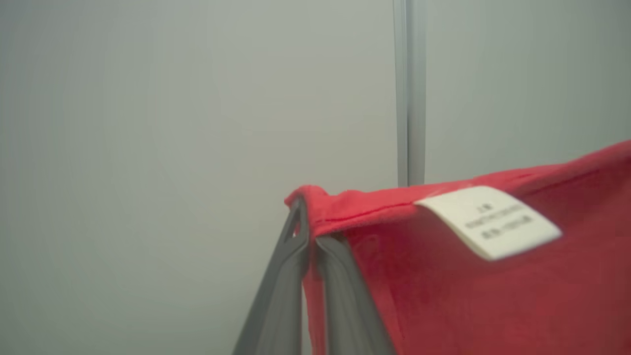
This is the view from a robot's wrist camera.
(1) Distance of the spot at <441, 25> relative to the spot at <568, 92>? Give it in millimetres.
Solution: approx. 412 mm
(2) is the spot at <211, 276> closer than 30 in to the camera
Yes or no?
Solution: yes
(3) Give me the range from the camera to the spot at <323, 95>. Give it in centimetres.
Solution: approx. 48.0 cm
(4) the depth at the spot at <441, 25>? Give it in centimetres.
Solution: approx. 51.2 cm
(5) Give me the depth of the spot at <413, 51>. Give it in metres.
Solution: approx. 0.510 m
